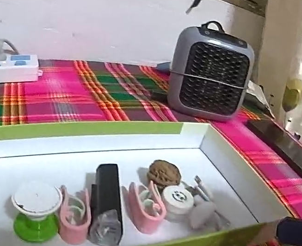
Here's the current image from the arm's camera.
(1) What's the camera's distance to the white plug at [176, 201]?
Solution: 8.8 inches
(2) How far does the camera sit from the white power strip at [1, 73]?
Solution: 15.7 inches
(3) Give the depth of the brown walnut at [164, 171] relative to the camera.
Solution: 9.6 inches
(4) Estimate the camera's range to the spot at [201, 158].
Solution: 12.9 inches
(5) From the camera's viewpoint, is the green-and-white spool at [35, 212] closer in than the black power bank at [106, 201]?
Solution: yes
